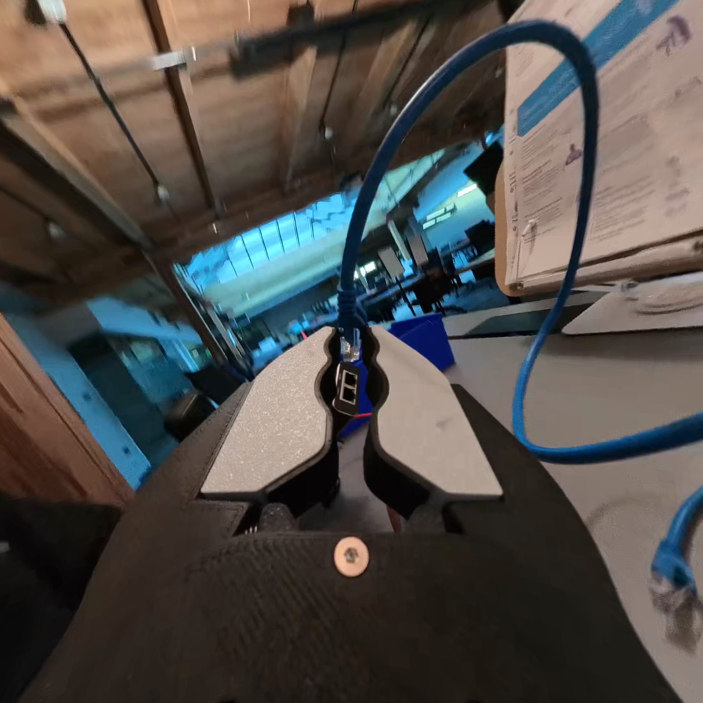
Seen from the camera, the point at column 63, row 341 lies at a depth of 4.525 m.
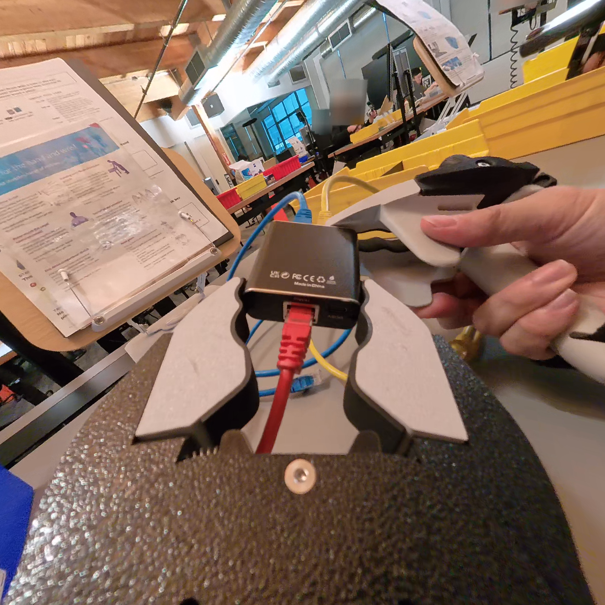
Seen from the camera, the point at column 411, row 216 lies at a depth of 0.140 m.
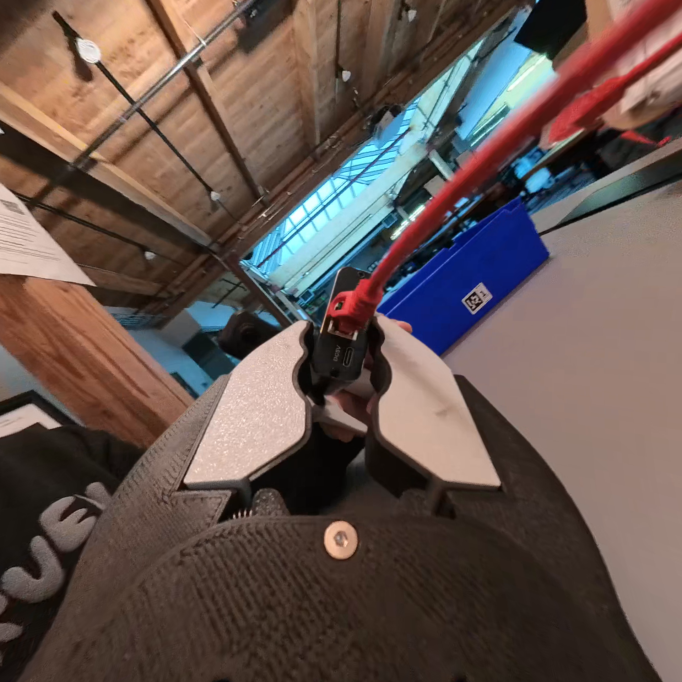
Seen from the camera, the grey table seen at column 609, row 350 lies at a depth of 0.211 m.
